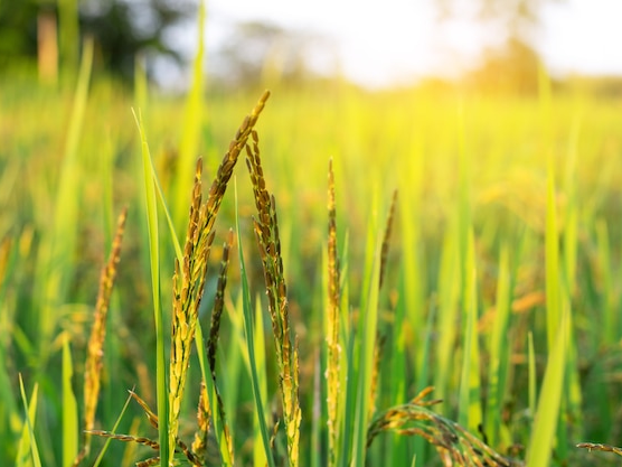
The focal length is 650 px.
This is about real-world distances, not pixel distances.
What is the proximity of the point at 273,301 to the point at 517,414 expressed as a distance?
484 millimetres

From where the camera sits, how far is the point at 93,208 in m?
2.11

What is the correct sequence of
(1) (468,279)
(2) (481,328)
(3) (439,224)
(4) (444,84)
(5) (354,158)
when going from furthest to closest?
(4) (444,84), (3) (439,224), (5) (354,158), (2) (481,328), (1) (468,279)

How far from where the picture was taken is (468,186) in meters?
0.72

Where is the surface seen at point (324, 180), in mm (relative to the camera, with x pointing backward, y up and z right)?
(-2010, 163, 43)

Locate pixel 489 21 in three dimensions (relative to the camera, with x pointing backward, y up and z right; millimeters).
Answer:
(-24813, 8104, 6838)

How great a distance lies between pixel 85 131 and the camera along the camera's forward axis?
8.41 feet

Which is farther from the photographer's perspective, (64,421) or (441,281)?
(441,281)

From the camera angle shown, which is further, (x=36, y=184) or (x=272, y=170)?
(x=272, y=170)

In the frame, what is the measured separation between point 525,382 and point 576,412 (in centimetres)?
32

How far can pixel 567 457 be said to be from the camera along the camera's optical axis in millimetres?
676

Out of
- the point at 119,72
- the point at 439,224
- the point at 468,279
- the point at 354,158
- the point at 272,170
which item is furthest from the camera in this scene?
the point at 119,72

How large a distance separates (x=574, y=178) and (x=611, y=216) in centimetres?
186

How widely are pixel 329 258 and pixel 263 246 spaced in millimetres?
78

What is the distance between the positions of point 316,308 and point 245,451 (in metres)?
0.30

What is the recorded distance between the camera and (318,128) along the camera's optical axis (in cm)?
356

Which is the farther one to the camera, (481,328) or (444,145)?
(444,145)

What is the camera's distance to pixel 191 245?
0.32m

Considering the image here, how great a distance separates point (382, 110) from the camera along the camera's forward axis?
576 cm

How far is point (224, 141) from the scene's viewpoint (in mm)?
4434

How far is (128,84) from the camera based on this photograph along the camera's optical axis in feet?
41.0

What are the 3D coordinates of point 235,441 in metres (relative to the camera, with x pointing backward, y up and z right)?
(-0.85, -0.27, -0.10)

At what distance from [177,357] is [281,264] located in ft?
0.25
